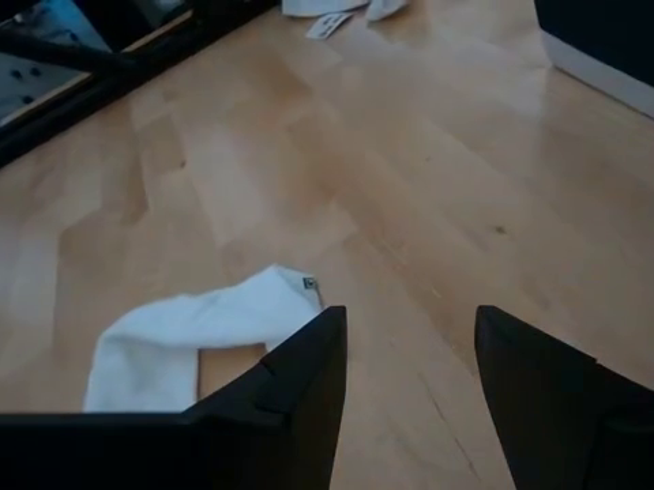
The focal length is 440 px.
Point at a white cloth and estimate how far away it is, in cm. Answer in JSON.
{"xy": [248, 313], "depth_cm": 23.7}
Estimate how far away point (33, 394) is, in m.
0.275
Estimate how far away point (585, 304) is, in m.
0.200
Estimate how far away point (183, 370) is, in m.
0.243
